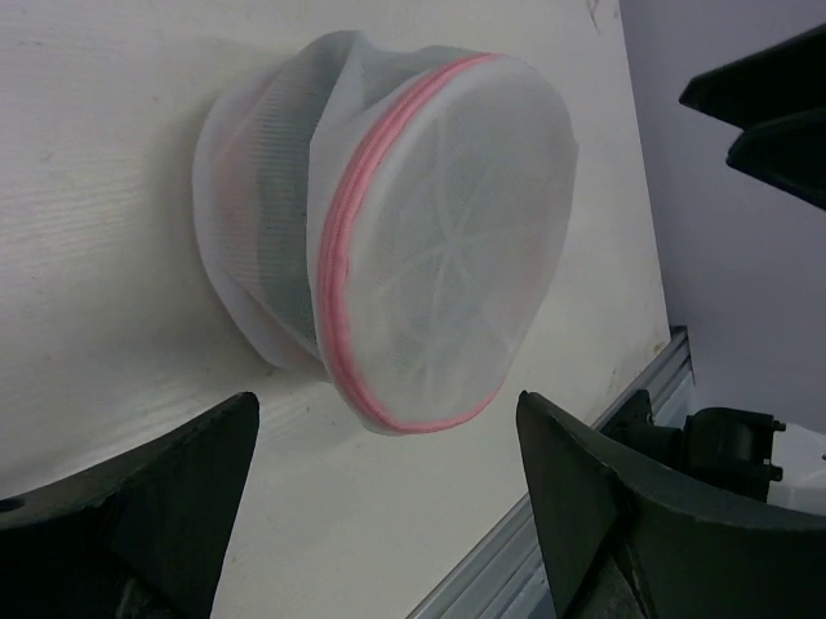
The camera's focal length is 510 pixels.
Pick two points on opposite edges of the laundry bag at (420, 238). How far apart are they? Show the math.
True size ≈ 18.1 cm
Edge pixels: (195, 204), (556, 260)
Apparent size = sqrt((556 - 195)^2 + (260 - 204)^2) = 365 px
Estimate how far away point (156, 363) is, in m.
0.225
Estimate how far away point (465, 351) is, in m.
0.229
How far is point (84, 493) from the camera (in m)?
0.077
